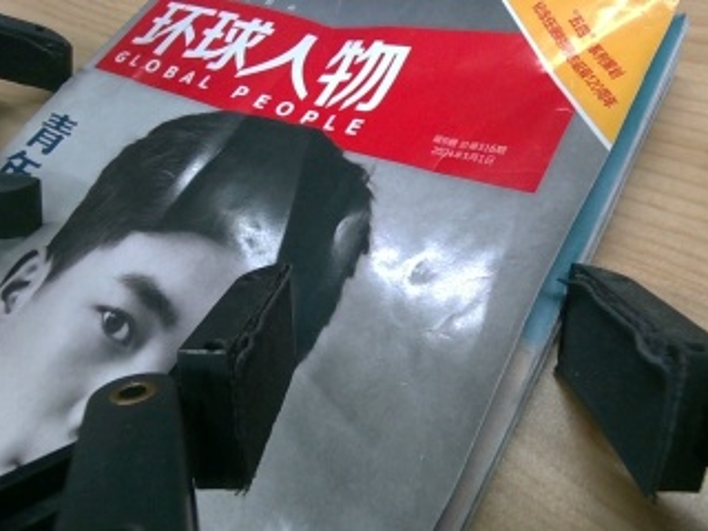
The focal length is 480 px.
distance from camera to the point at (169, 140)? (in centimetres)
around 17.6 centimetres
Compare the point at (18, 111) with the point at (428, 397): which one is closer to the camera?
the point at (428, 397)
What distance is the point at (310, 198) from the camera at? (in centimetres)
around 14.5 centimetres
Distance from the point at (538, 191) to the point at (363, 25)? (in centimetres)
around 9.4 centimetres
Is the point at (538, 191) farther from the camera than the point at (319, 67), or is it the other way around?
the point at (319, 67)
